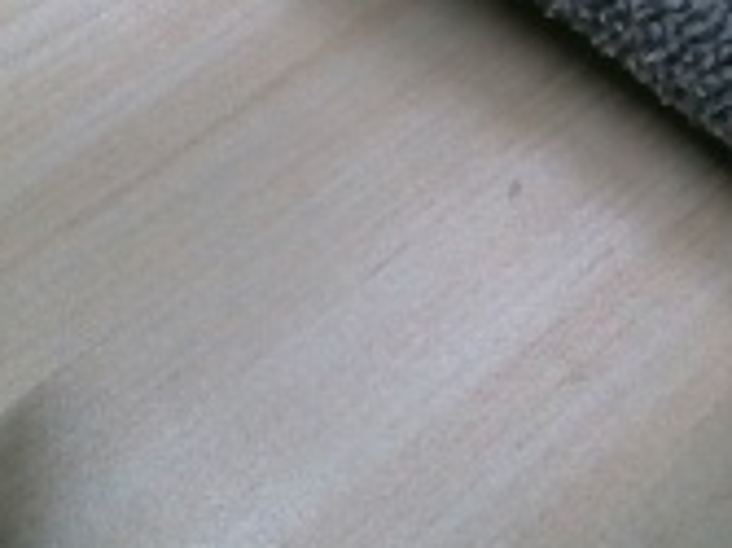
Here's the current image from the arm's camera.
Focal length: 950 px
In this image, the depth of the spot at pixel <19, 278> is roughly 111mm.
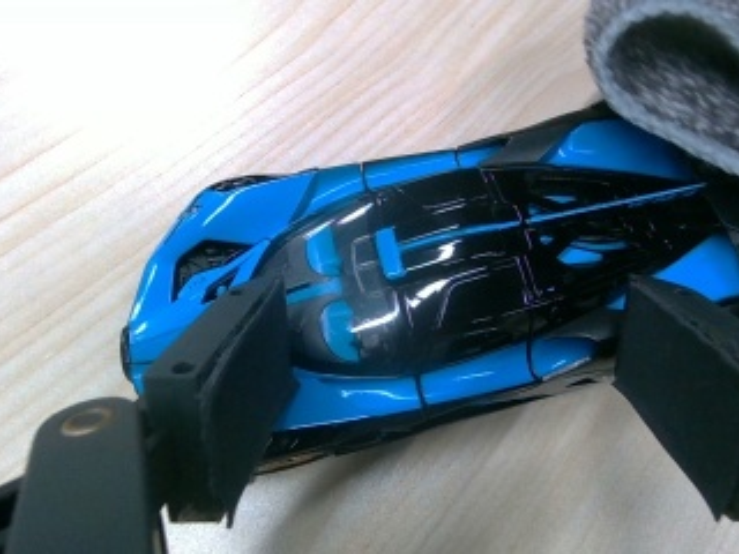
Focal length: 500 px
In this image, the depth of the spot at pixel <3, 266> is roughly 145mm.
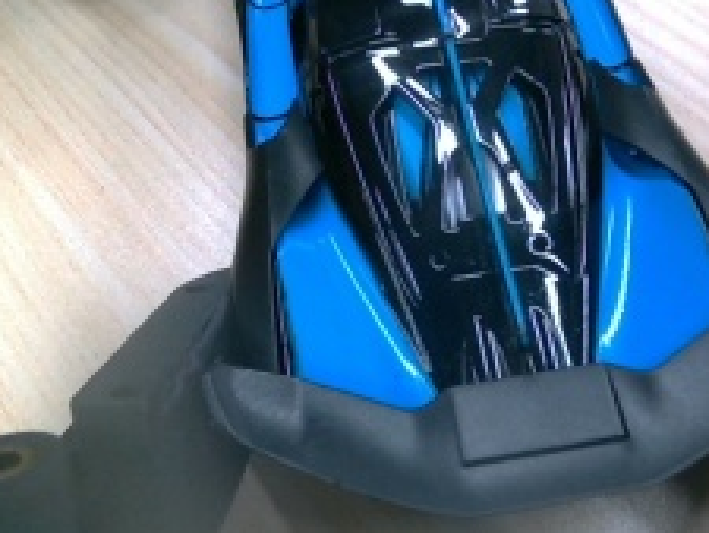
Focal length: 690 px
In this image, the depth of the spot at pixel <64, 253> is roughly 125mm.
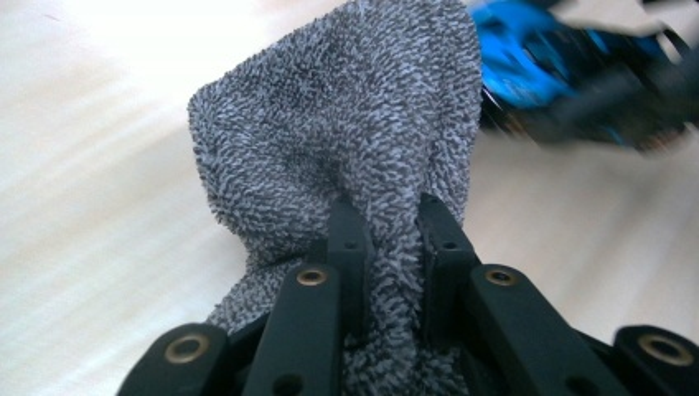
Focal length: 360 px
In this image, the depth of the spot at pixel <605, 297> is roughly 198mm.
